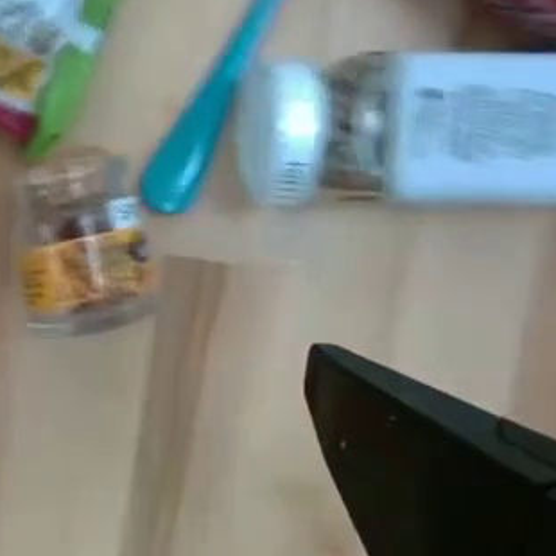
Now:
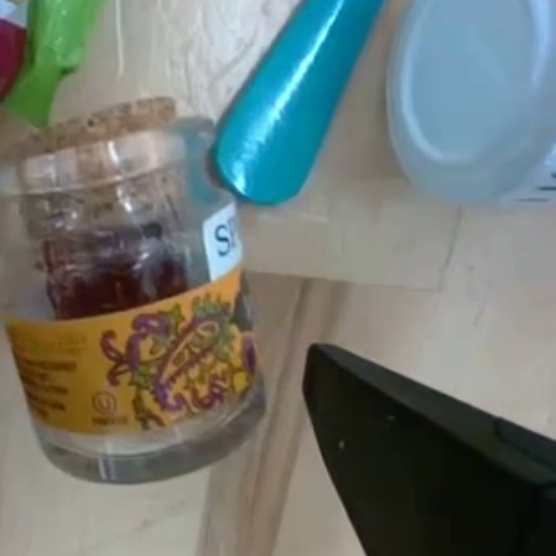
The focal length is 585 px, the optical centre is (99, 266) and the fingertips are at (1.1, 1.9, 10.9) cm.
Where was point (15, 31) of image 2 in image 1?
[30, 116]
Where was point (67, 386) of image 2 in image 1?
[43, 282]
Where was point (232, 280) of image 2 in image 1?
[127, 232]
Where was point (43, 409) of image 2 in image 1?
[32, 300]
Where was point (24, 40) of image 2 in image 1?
[35, 121]
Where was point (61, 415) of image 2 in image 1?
[41, 300]
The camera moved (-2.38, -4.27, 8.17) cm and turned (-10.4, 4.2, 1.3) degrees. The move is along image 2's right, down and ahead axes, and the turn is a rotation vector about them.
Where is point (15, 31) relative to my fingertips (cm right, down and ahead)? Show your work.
In image 1: (30, 116)
Lens distortion: small
Corrected for the turn = (30, 116) rotated by (10.4, -4.2, -1.3) degrees = (-25, -4)
Shift in x = -25 − 15 = -40 px
Pixels from centre = -25 − 99 = -124 px
Depth = (focal length × move right − pixels from centre × move ahead) / shift = (585 × (-2.38) − (-124) × 8.17) / (-40) = (-1392.3 − (-1013.08)) / (-40) = -379.22 / (-40) = 9.5 cm
Right of the camera = (x − centre x) × depth / focal length = (15 − 99) × 9.5 / 585 = -1.4 cm
Down from the camera = (y − centre y) × depth / focal length = (31 − 266) × 9.5 / 585 = -3.8 cm
From the fingertips = (right, down, depth) − fingertips = (-1.4, -3.8, 9.5) − (1.1, 1.9, 10.9) = (-2.5, -5.7, -1.4) cm
Between the fingers? no
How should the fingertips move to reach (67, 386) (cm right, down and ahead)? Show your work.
In image 1: (43, 282)
Lens distortion: small
Corrected for the turn = (43, 282) rotated by (10.4, -4.2, -1.3) degrees = (-3, 176)
Shift in y = 176 − 386 = -210 px
Pixels from centre = 176 − 266 = -90 px
Depth = (focal length × move down − pixels from centre × move ahead) / shift = (585 × (-4.27) − (-90) × 8.17) / (-210) = (-2497.95 − (-735.3)) / (-210) = -1762.65 / (-210) = 8.4 cm
Right of the camera = (x − centre x) × depth / focal length = (67 − 99) × 8.4 / 585 = -0.5 cm
Down from the camera = (y − centre y) × depth / focal length = (386 − 266) × 8.4 / 585 = 1.7 cm
From the fingertips = (right, down, depth) − fingertips = (-0.5, 1.7, 8.4) − (1.1, 1.9, 10.9) = (-1.6, -0.2, -2.5) cm
Between the fingers? maybe
